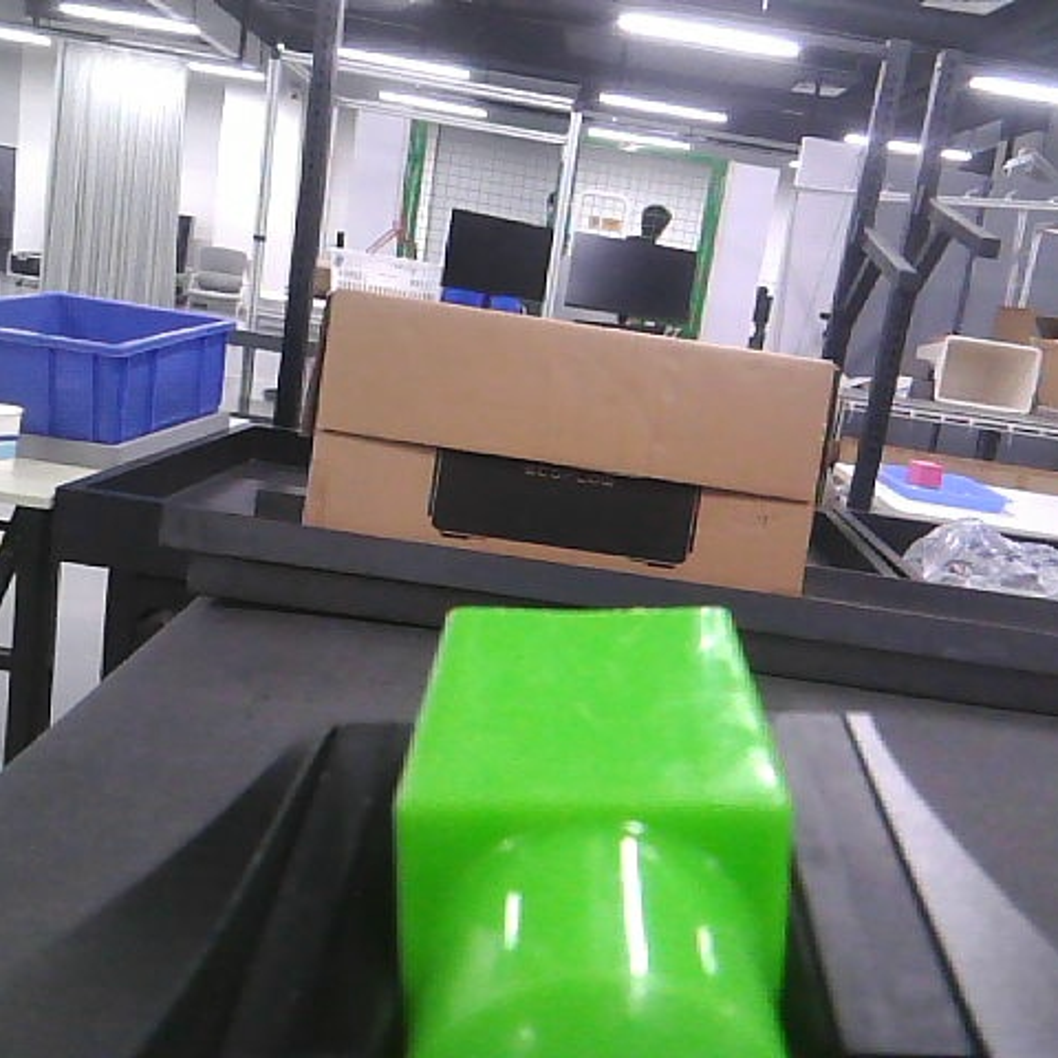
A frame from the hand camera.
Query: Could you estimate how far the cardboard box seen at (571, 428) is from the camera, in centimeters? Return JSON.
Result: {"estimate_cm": 97.2}
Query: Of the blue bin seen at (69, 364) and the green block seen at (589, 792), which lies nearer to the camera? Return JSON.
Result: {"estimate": "green block"}
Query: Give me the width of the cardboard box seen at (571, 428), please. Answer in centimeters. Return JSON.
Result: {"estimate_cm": 21.1}
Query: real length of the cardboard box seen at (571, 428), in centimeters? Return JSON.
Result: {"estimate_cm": 45.5}
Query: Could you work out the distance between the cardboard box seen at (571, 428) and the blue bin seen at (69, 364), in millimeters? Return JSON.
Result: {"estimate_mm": 829}
